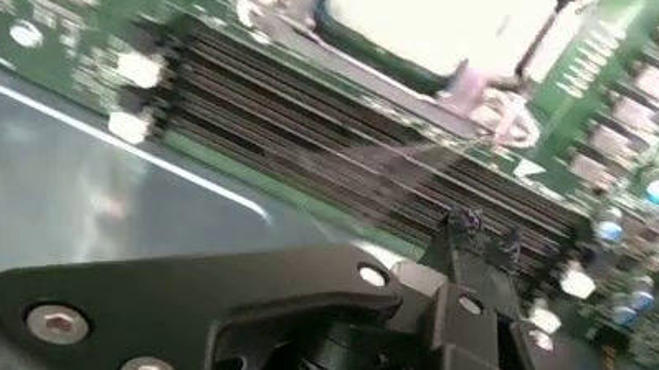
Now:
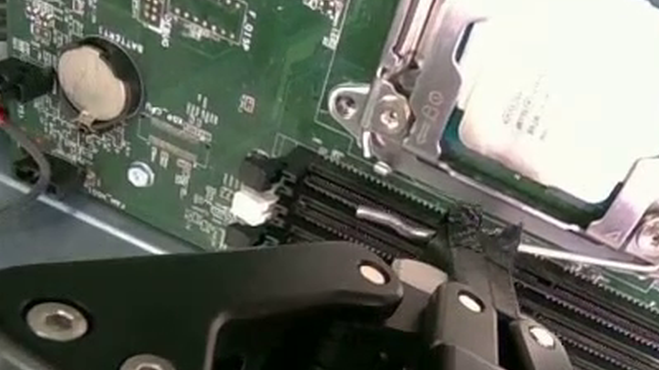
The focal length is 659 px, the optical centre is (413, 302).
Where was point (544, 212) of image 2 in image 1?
[400, 82]
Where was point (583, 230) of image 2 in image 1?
[434, 100]
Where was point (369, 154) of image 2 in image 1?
[249, 24]
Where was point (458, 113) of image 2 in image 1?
out of view
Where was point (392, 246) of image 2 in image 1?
[272, 110]
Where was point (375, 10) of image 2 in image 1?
out of view
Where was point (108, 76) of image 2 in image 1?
out of view
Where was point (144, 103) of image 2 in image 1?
out of view
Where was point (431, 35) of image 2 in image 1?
out of view
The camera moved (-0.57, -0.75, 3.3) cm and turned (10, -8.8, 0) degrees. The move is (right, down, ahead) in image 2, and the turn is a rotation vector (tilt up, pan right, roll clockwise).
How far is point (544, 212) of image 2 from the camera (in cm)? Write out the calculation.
Same point in image 1: (400, 82)
Lens distortion: small
Corrected for the turn = (400, 82) rotated by (-10, 8.8, 0) degrees = (500, 203)
Disparity in x = 500 - 544 = -44 px
Pixels from centre = 500 - 413 = 87 px
Depth = (focal length * move right - pixels from centre * move ahead) / disparity = (659 * (-0.57) - 87 * 3.3) / (-44) = (-375.63 - 287.1) / (-44) = -662.73 / (-44) = 15.1 cm
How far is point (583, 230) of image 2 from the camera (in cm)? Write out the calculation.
Same point in image 1: (434, 100)
Lens distortion: small
Corrected for the turn = (434, 100) rotated by (-10, 8.8, 0) degrees = (534, 219)
Disparity in x = 534 - 583 = -49 px
Pixels from centre = 534 - 413 = 121 px
Depth = (focal length * move right - pixels from centre * move ahead) / disparity = (659 * (-0.57) - 121 * 3.3) / (-49) = (-375.63 - 399.3) / (-49) = -774.93 / (-49) = 15.8 cm
